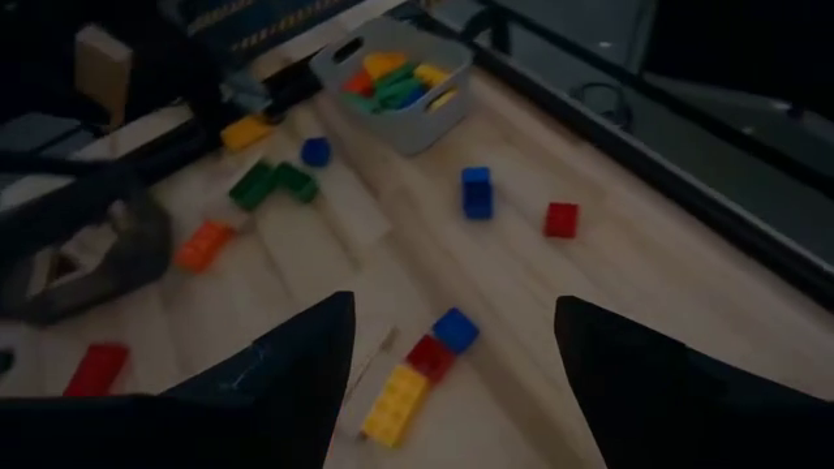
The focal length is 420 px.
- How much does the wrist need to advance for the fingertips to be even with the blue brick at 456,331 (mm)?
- 238 mm
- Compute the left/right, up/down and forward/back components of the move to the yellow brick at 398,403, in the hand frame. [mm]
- left by 30 mm, down by 207 mm, forward by 195 mm
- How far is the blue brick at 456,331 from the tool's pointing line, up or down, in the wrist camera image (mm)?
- down by 163 mm
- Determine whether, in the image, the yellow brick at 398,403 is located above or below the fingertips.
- below
